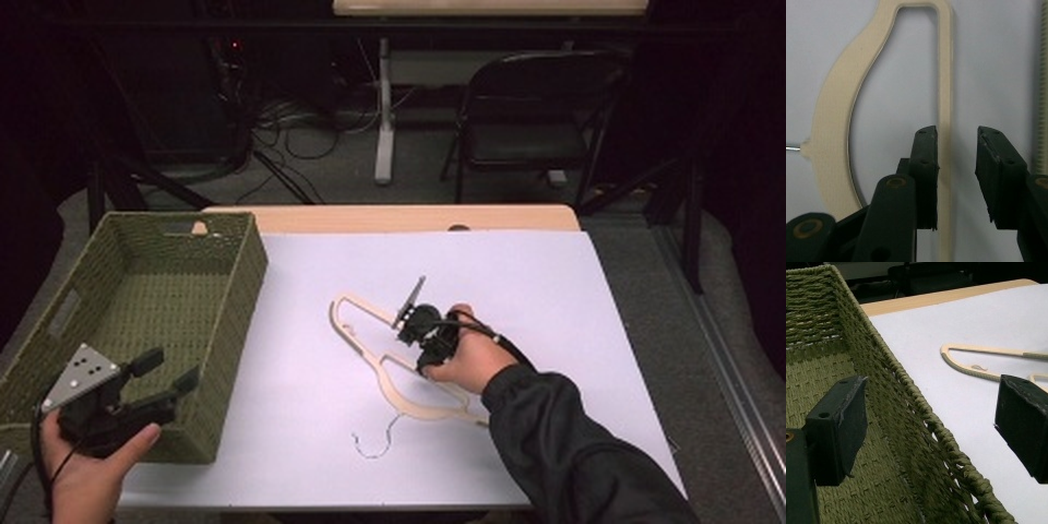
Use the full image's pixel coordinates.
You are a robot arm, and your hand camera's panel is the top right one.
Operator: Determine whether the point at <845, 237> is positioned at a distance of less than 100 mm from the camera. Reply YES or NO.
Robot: YES.
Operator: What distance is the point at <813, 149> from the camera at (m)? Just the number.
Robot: 0.126
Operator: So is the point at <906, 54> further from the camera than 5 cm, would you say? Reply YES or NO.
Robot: YES.
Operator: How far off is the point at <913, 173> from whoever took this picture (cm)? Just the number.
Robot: 7.0
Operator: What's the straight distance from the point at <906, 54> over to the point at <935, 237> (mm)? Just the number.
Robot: 97
